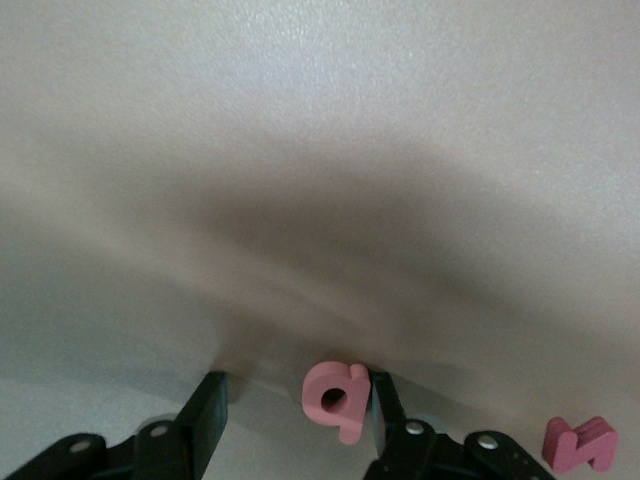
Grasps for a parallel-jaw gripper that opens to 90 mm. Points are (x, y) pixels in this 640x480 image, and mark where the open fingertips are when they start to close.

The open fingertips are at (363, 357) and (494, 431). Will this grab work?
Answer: No

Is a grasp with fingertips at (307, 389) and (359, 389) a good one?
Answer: No

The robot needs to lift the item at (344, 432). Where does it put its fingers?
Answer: [[288, 409], [391, 380]]

